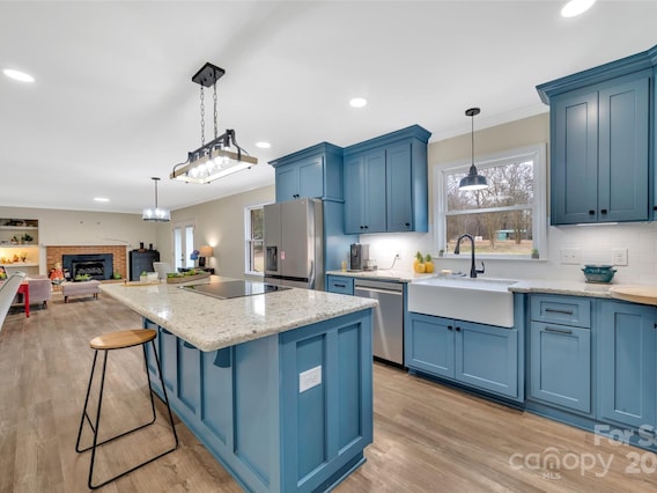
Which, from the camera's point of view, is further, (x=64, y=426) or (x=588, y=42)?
(x=64, y=426)

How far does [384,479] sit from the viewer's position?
1.61 meters

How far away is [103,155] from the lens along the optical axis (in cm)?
406

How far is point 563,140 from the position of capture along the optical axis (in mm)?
2189

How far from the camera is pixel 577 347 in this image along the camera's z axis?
1933mm

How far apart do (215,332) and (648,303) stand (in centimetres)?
228

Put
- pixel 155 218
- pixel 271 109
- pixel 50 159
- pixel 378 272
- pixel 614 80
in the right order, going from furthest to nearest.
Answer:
1. pixel 155 218
2. pixel 50 159
3. pixel 378 272
4. pixel 271 109
5. pixel 614 80

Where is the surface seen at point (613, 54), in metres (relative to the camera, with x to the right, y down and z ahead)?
(1.83, -1.22, 1.86)

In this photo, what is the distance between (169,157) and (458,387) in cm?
433

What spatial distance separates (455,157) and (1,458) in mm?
4118

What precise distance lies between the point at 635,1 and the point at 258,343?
250 cm

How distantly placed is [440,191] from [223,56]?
2.37 meters

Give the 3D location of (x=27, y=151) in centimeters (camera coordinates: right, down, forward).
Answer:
(-358, -114, 384)

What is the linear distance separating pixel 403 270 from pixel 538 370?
67.2 inches

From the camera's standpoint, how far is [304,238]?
3616 mm

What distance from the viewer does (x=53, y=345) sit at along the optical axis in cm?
415

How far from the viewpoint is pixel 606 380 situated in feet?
6.01

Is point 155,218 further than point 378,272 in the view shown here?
Yes

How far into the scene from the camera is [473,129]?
9.74ft

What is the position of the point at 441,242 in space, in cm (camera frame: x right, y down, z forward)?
(123, -5, 326)

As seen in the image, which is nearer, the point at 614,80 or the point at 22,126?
the point at 614,80

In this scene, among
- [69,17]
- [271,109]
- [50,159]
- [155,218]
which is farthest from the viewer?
[155,218]

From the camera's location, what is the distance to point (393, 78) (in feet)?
7.22
